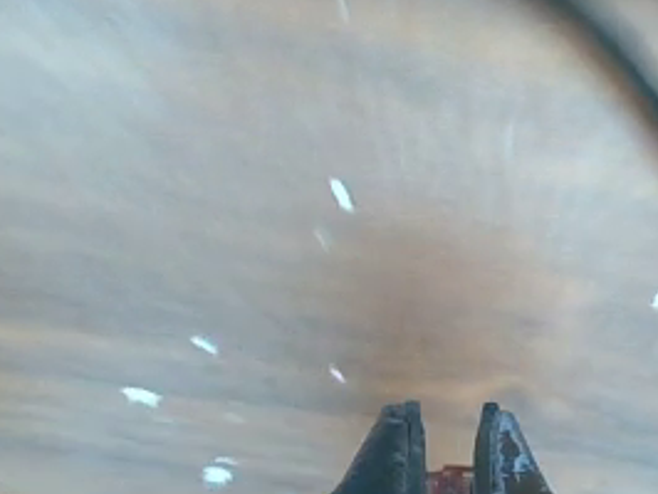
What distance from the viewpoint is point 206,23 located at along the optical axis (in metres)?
0.230

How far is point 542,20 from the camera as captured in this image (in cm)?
22.2

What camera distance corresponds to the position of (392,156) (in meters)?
0.227

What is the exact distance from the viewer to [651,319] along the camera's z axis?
22.2cm

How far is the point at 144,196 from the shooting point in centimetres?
23.3

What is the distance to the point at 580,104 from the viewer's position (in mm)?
222

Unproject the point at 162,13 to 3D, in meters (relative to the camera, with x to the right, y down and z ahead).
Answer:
(-0.037, -0.053, 0.231)

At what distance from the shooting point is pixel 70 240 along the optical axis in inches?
9.25

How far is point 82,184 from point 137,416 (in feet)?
0.182

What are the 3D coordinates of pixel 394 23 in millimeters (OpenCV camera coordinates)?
(15, -51, 226)

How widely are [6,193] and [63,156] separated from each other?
16 mm

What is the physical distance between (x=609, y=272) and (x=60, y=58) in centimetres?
13.5

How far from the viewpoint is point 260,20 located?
22.9 cm

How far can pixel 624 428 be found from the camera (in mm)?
223

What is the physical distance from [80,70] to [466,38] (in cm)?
8.8

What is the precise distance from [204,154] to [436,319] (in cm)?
6.6

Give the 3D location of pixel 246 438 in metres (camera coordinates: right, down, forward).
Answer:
(-0.019, 0.045, 0.232)

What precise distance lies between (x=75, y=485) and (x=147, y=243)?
60 millimetres
